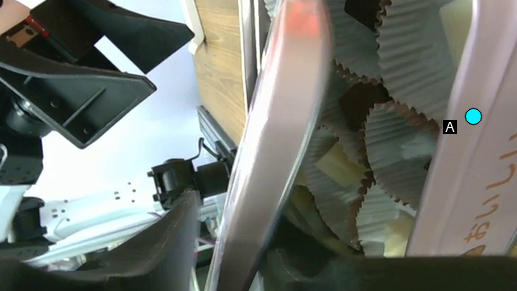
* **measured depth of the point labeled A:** 8.6 cm
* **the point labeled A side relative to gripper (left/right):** Right
